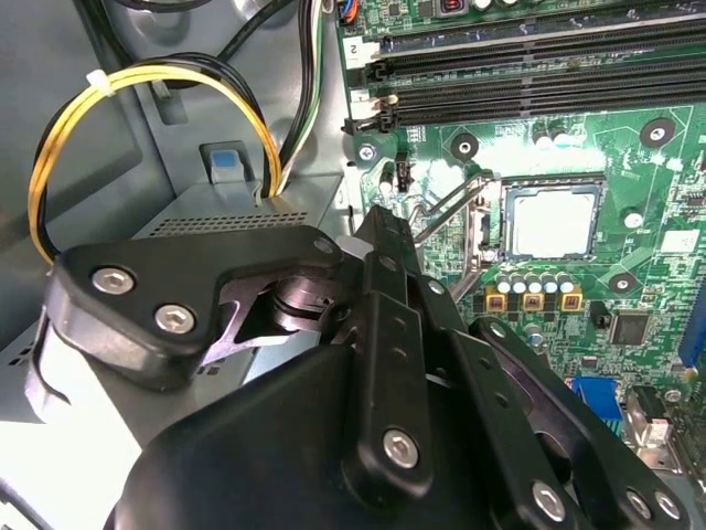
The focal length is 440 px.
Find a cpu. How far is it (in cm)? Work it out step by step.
Location: (554, 221)
Edge pixels: (505, 221), (595, 221)
Span in pixels = 595 - 505 = 90 px
Actual span ≈ 3.9 cm
Depth = focal length × actual span / span in pixels = 440 × 3.9 / 90 = 19.1 cm
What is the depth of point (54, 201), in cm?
17.1
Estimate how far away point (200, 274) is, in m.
0.084
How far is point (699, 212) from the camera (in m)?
0.189
